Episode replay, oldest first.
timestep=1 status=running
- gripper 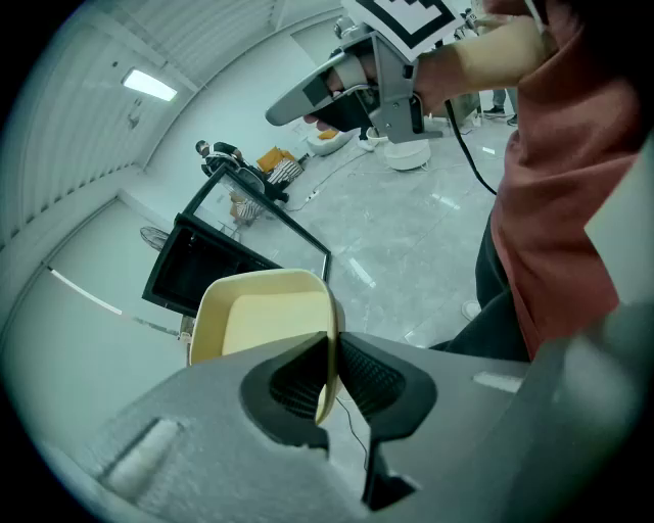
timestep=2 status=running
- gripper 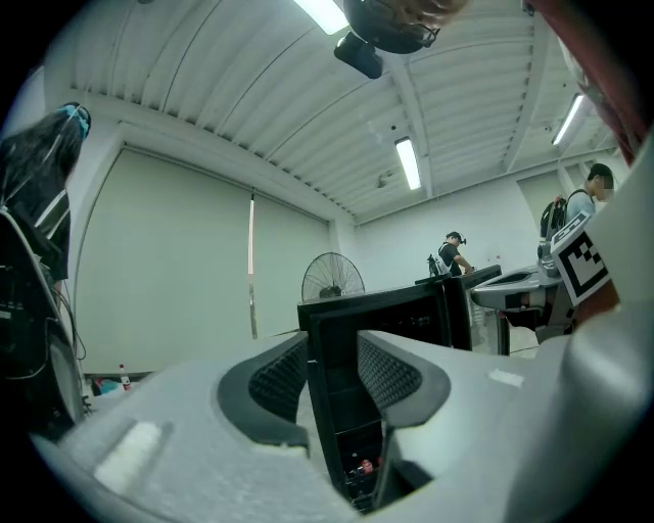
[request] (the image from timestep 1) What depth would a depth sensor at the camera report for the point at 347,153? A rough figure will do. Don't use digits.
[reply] Seven feet.
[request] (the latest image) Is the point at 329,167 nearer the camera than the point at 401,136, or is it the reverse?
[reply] The point at 401,136.
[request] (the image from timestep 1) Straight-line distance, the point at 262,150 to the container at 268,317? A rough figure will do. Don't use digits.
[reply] Thirteen feet.
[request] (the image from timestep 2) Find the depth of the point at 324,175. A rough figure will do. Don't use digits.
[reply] Eight feet.
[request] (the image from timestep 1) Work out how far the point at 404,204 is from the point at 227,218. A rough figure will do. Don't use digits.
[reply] Four feet.
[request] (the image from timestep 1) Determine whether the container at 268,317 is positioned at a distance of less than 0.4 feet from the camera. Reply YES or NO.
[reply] NO.
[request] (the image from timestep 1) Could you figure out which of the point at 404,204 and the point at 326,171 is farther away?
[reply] The point at 326,171.
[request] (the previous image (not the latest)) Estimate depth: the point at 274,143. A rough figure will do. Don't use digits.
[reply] Nine feet.
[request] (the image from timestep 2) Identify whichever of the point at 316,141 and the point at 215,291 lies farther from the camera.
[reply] The point at 316,141.
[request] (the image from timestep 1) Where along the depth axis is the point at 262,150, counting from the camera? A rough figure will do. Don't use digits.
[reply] Nine feet.
